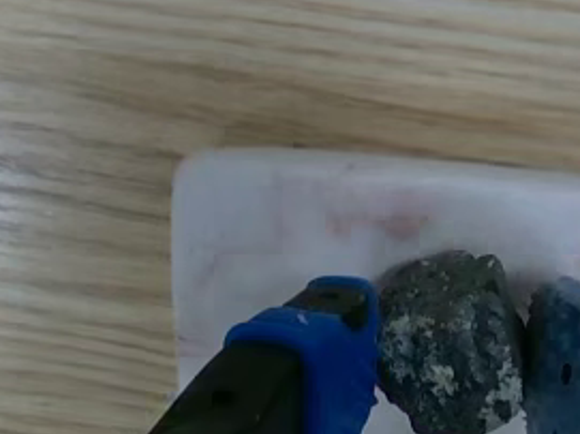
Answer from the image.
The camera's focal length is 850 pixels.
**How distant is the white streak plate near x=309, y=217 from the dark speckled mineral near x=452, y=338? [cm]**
2.8 cm

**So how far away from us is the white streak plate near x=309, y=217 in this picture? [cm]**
12.2 cm

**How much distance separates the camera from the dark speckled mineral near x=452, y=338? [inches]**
4.9 in

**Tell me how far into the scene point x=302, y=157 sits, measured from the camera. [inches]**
4.8 in

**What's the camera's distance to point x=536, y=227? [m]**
0.119 m

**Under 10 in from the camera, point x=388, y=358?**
Yes

